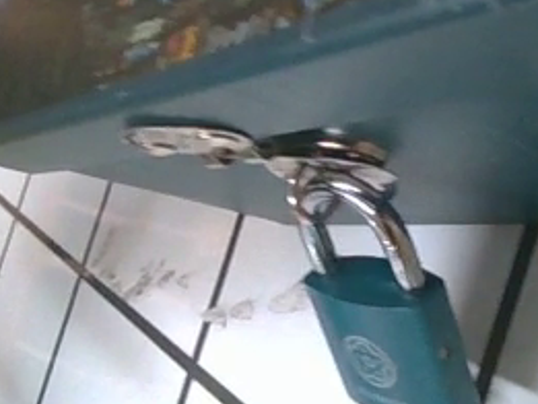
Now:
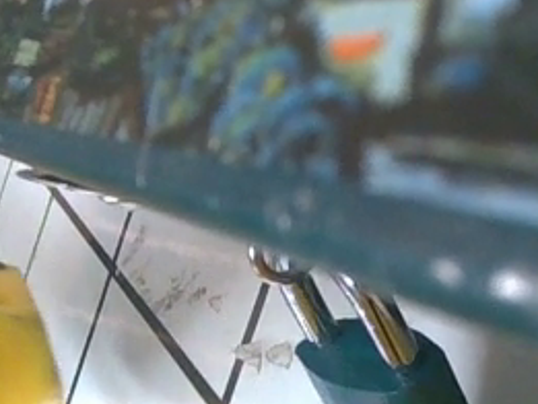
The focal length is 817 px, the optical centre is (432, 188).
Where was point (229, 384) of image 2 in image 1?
[198, 343]
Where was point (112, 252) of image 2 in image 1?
[80, 257]
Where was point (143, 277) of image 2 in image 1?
[113, 273]
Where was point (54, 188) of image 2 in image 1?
[18, 213]
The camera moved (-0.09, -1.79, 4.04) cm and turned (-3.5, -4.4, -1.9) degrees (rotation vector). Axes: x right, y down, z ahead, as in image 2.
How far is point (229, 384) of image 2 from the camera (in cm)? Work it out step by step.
Same point in image 1: (198, 343)
Lens distortion: small
Without the rotation = (198, 343) rotated by (3.5, 4.4, 1.9) degrees = (262, 283)
Shift in y = 283 - 384 = -101 px
Pixels from centre = 283 - 188 = 95 px
Depth = (focal length * move down - pixels from centre * move ahead) / shift = (817 * (-1.79) - 95 * 4.04) / (-101) = (-1462.43 - 383.8) / (-101) = -1846.23 / (-101) = 18.3 cm
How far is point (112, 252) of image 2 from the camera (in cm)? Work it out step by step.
Same point in image 1: (80, 257)
Lens distortion: small
Without the rotation = (80, 257) rotated by (3.5, 4.4, 1.9) degrees = (152, 195)
Shift in y = 195 - 252 = -57 px
Pixels from centre = 195 - 188 = 7 px
Depth = (focal length * move down - pixels from centre * move ahead) / shift = (817 * (-1.79) - 7 * 4.04) / (-57) = (-1462.43 - 28.28) / (-57) = -1490.71 / (-57) = 26.2 cm
